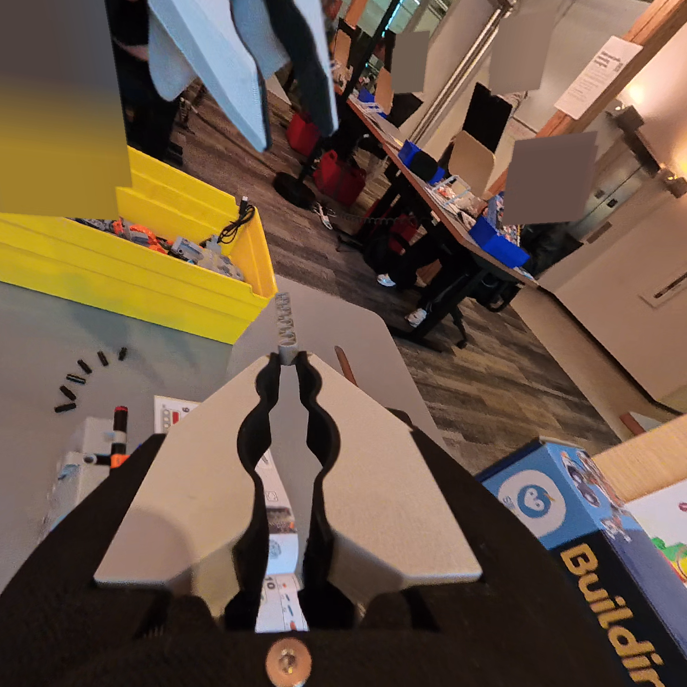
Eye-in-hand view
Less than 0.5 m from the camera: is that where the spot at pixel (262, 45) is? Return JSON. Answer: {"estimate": true}
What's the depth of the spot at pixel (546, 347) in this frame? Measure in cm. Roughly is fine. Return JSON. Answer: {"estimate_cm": 497}
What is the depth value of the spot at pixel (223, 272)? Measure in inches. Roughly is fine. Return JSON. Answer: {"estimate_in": 18}
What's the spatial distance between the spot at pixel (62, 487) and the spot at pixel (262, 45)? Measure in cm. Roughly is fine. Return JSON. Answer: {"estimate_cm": 25}
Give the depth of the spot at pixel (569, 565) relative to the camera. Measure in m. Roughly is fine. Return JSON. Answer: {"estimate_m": 0.25}
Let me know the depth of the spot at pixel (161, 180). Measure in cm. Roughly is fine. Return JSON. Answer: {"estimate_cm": 53}
